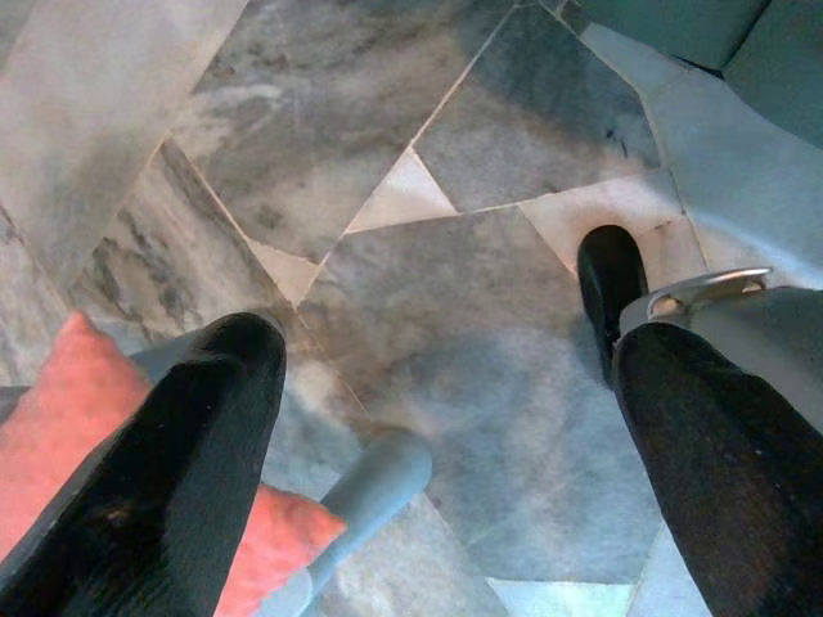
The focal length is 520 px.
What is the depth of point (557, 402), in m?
0.634
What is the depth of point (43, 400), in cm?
37.4
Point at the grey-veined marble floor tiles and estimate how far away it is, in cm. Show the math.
Location: (425, 257)
Edge pixels: (411, 223), (538, 579)
Apparent size = sqrt((538 - 411)**2 + (579 - 223)**2) = 378 px
True size ~ 47.9 cm
Depth = focal length * true size / apparent size = 520 * 47.9 / 378 = 65.9 cm
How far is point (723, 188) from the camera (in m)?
0.579
